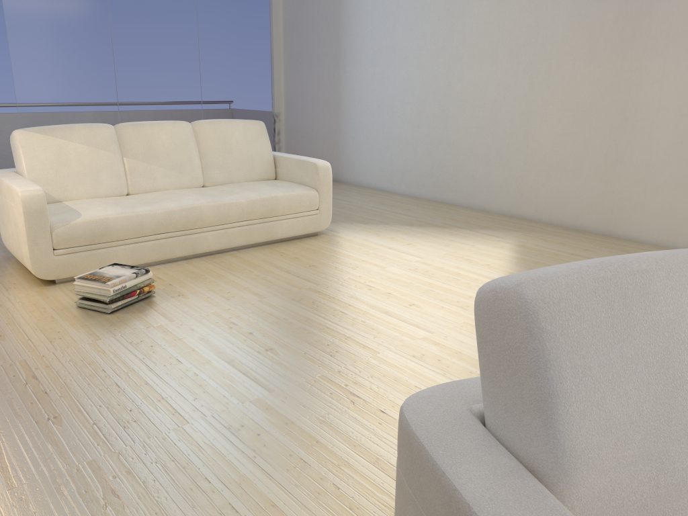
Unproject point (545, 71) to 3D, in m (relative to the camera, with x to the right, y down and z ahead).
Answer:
(1.65, -1.53, 4.88)

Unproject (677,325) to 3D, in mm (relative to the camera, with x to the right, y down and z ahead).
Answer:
(526, 107, 940)

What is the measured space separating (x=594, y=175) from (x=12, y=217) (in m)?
4.12

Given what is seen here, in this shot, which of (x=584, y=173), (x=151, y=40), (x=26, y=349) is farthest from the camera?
(x=151, y=40)

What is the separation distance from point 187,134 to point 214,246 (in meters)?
0.97

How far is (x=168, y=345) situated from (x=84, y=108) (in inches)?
179

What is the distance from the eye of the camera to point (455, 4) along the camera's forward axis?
5.44 m

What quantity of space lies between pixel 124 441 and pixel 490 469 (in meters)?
1.44

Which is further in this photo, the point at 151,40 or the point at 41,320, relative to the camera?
the point at 151,40

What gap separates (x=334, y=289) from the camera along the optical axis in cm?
340

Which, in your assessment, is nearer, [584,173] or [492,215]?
[584,173]

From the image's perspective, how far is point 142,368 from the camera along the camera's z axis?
2447 millimetres

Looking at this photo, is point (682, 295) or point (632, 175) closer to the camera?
point (682, 295)

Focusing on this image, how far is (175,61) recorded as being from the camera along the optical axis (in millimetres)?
6788

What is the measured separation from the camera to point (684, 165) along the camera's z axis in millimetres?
4183

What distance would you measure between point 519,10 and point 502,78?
1.81ft

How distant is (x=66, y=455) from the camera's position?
187 cm

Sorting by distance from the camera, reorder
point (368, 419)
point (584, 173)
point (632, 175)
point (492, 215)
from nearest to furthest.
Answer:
point (368, 419) → point (632, 175) → point (584, 173) → point (492, 215)

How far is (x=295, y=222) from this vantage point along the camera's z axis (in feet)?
14.5

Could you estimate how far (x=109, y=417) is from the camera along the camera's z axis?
209cm

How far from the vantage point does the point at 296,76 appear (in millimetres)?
7466

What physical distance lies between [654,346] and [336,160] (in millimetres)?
6390

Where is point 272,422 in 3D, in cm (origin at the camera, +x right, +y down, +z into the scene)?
(-25, 57, 206)
